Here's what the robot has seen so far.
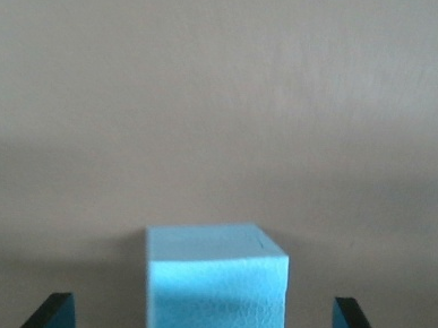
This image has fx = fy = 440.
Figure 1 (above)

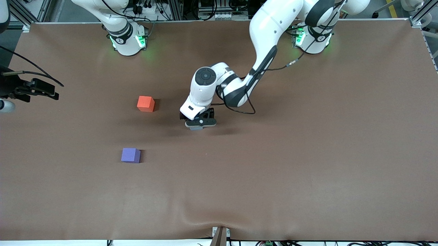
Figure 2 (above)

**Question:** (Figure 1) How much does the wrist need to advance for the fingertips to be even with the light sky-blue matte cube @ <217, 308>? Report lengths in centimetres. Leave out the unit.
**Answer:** 0.7

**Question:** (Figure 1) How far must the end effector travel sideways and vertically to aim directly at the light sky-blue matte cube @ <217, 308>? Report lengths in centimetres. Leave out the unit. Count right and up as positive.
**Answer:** +0.5, +0.3

